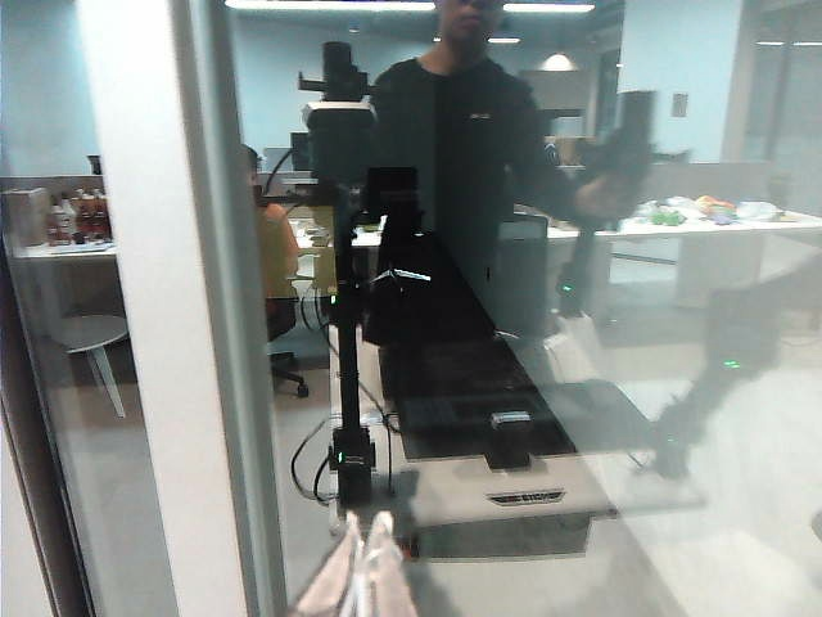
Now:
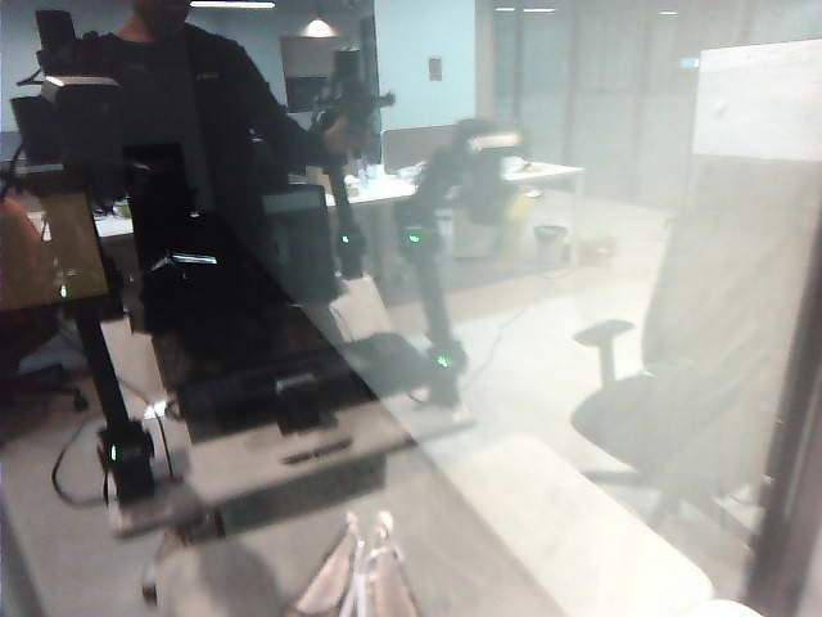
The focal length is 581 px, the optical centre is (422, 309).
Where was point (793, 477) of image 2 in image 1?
out of view
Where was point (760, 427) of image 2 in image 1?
out of view
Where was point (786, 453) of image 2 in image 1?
out of view
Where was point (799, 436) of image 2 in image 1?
out of view
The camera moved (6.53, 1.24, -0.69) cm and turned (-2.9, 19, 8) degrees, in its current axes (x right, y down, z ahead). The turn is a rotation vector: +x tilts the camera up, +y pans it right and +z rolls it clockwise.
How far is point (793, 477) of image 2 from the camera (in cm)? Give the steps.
In image 1: out of view, so can't triangulate
Depth ≈ 83.6 cm
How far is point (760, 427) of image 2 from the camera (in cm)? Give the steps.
In image 1: out of view, so can't triangulate
Depth ≈ 82.9 cm
